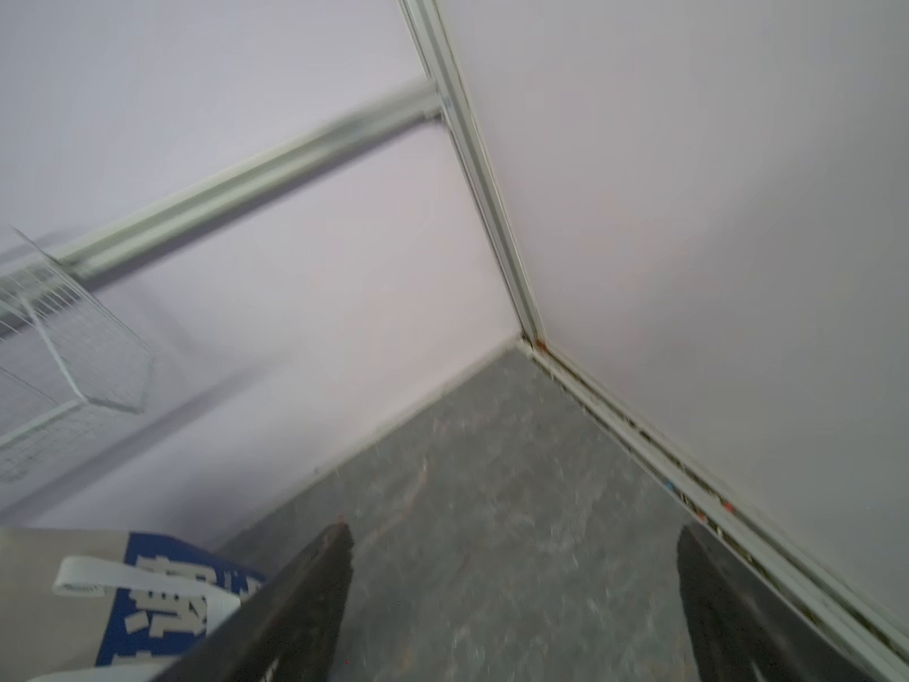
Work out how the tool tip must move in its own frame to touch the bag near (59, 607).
left: 31.9cm, then down: 19.4cm, then forward: 9.5cm
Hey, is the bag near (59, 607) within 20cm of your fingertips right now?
no
